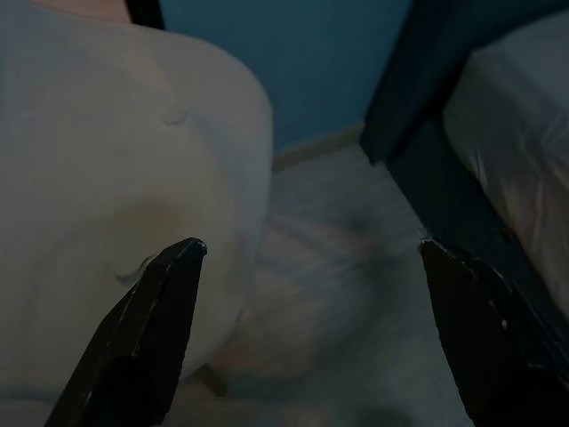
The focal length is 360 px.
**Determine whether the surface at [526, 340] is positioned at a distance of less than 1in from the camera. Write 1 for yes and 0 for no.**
0

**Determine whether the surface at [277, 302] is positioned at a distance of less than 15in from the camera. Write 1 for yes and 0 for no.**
0

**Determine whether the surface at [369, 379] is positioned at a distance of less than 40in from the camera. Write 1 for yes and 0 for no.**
1

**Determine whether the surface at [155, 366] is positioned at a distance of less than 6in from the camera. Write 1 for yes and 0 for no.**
1

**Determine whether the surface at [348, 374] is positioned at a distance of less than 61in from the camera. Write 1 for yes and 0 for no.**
1

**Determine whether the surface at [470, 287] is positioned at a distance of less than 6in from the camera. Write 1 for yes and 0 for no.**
1

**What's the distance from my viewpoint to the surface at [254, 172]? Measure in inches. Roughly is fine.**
14

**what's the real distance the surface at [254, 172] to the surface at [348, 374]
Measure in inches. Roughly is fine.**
22

